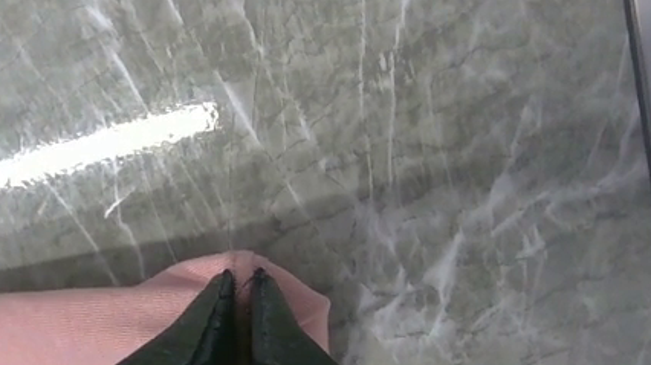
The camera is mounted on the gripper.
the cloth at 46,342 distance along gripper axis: 2.8 cm.
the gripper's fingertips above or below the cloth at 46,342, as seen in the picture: Above.
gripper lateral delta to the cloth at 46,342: Left 7.9 cm.
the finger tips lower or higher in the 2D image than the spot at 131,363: Higher.
